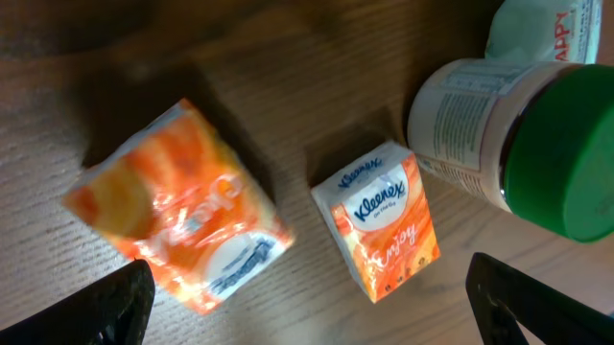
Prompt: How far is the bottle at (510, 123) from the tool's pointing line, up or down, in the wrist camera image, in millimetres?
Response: 39 millimetres up

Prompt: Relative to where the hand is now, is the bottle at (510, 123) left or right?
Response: right

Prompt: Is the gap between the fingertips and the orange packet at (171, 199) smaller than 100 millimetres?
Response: yes

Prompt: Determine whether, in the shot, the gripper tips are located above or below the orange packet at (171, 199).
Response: below

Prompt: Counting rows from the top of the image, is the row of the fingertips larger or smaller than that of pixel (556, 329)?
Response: smaller

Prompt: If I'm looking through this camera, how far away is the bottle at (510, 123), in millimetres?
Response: about 118 millimetres

